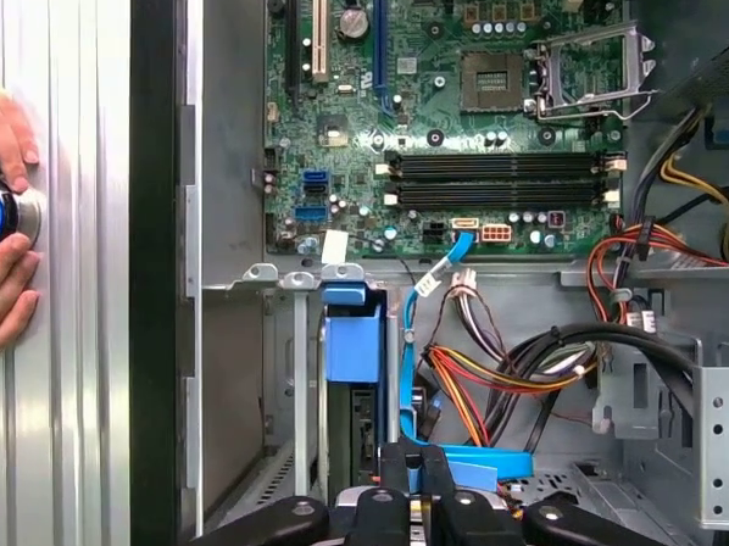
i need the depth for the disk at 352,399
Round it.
It's 20 cm away.

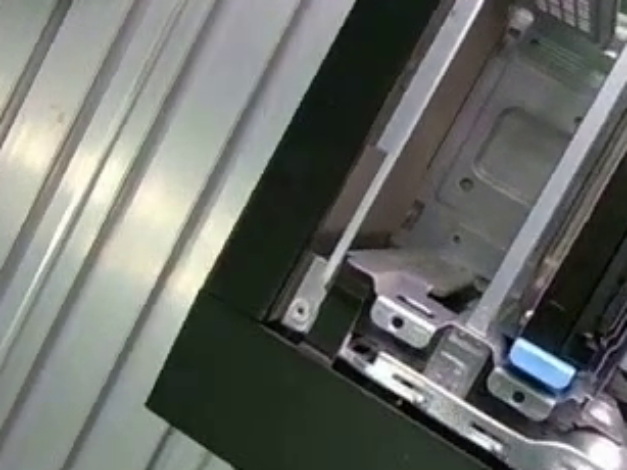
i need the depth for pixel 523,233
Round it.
It's 20 cm away.

